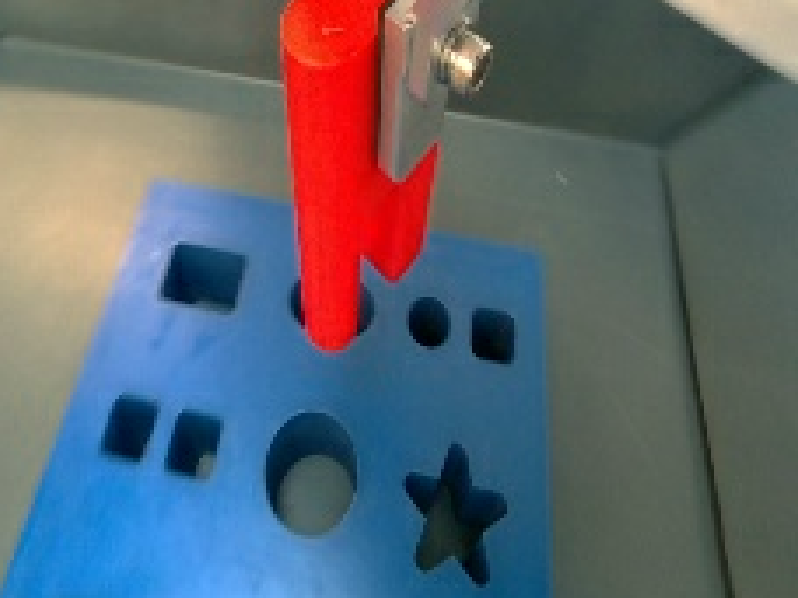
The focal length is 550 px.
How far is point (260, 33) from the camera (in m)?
0.415
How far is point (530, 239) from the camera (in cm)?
36.6
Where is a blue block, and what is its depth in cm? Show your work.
Location: (155, 529)
Edge pixels: (61, 428), (547, 428)
Size in pixels = 547 - 61 = 486 px
Physical size ≈ 23.3 cm
Depth = focal length · physical size / size in pixels = 550 · 23.3 / 486 = 26.4 cm
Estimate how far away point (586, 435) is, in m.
0.307
